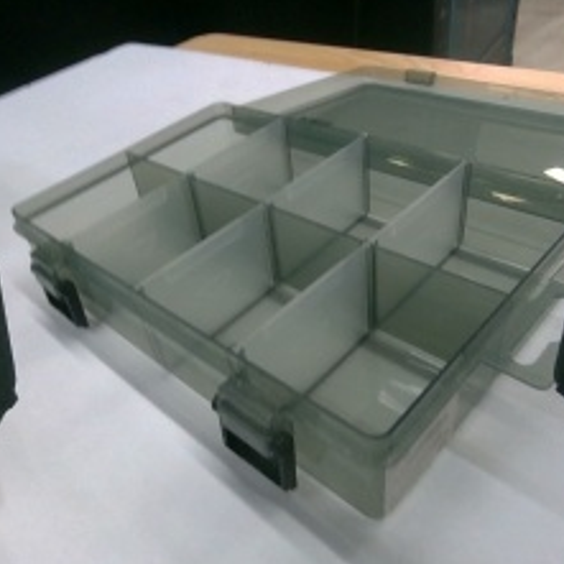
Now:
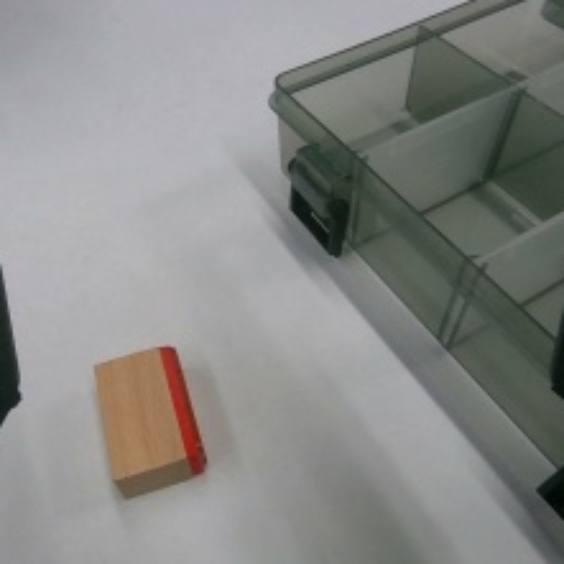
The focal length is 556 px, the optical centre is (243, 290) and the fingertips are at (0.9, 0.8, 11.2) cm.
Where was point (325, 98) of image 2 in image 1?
[61, 219]
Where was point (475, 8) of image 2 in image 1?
[171, 134]
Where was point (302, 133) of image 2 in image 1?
[35, 243]
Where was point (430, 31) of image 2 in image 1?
[137, 155]
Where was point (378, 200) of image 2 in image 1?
[94, 277]
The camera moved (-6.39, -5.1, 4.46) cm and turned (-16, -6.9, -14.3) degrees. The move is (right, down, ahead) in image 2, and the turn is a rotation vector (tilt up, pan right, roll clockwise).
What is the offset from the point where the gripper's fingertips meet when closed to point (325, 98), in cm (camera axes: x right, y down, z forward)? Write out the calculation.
Same point in image 1: (61, 219)
Lens distortion: small
With the camera's turn undone = (61, 219) rotated by (16, 6.9, 14.3) degrees = (164, 19)
Parallax in x = 164 - 325 = -161 px
Pixels from centre = 164 - 243 = -79 px
Depth = (focal length · move right - pixels from centre · move ahead) / parallax = (556 · (-6.39) - (-79) · 4.46) / (-161) = (-3552.84 - (-352.34)) / (-161) = -3200.5 / (-161) = 19.9 cm
Right of the camera = (x - centre x) · depth / focal length = (325 - 243) · 19.9 / 556 = 2.9 cm
Down from the camera = (y - centre y) · depth / focal length = (98 - 290) · 19.9 / 556 = -6.9 cm
Offset = (right, down, depth) - fingertips = (2.9, -6.9, 19.9) - (0.9, 0.8, 11.2) = (2.0, -7.7, 8.7) cm
Is that point where the fingertips would close? no
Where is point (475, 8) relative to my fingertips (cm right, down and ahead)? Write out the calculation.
Same point in image 1: (171, 134)
Lens distortion: small
With the camera's turn undone = (171, 134) rotated by (16, 6.9, 14.3) degrees = (300, -57)
Parallax in x = 300 - 475 = -175 px
Pixels from centre = 300 - 243 = 57 px
Depth = (focal length · move right - pixels from centre · move ahead) / parallax = (556 · (-6.39) - 57 · 4.46) / (-175) = (-3552.84 - 254.22) / (-175) = -3807.06 / (-175) = 21.8 cm
Right of the camera ≈ 9.2 cm
Down from the camera ≈ -11.2 cm
Offset = (right, down, depth) - fingertips = (9.2, -11.2, 21.8) - (0.9, 0.8, 11.2) = (8.3, -12.0, 10.6) cm
Is that point where the fingertips would close? no
